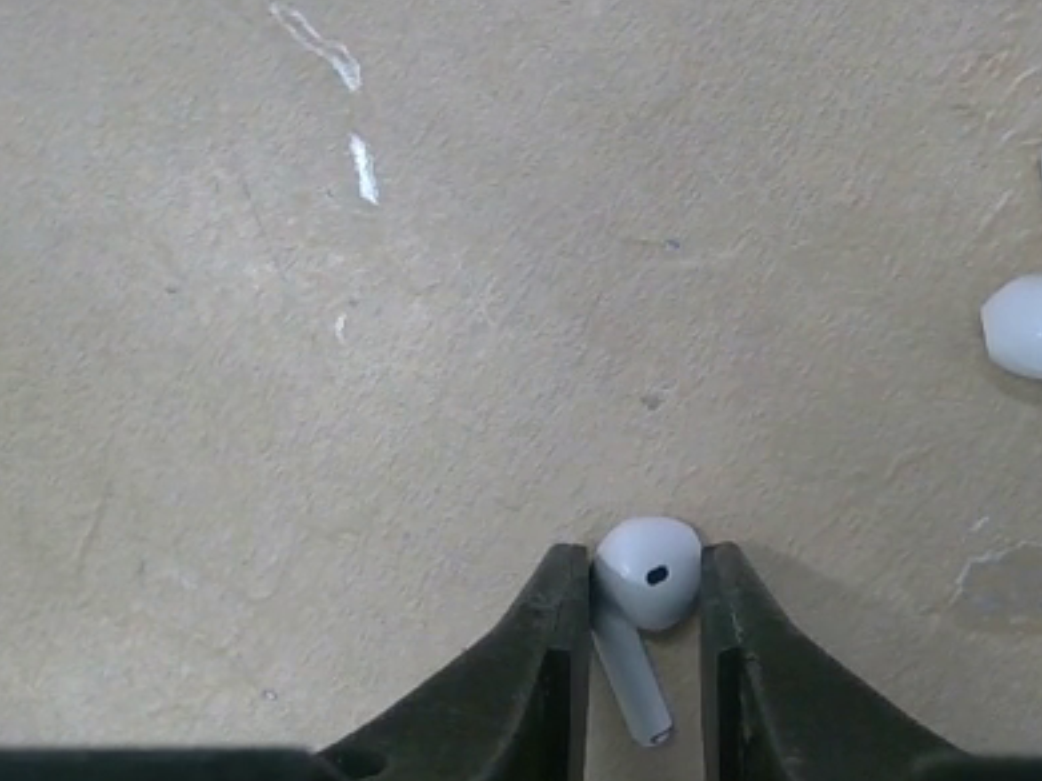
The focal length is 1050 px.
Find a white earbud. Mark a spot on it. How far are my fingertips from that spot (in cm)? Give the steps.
Where the fingertips would meet: at (646, 568), depth ~ 15.0 cm
White earbud: at (646, 574), depth ~ 15.0 cm
Ahead = object depth - fingertip depth = 15.0 - 15.0 = 0.0 cm
Right of the fingertips ~ 0.0 cm
Down from the fingertips ~ 0.1 cm
Distance = sqrt(ahead**2 + right**2 + down**2) = sqrt(0.0**2 + 0.0**2 + 0.1**2) = 0.1 cm
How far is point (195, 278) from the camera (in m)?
0.153
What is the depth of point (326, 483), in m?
0.155
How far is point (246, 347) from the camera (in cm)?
15.4
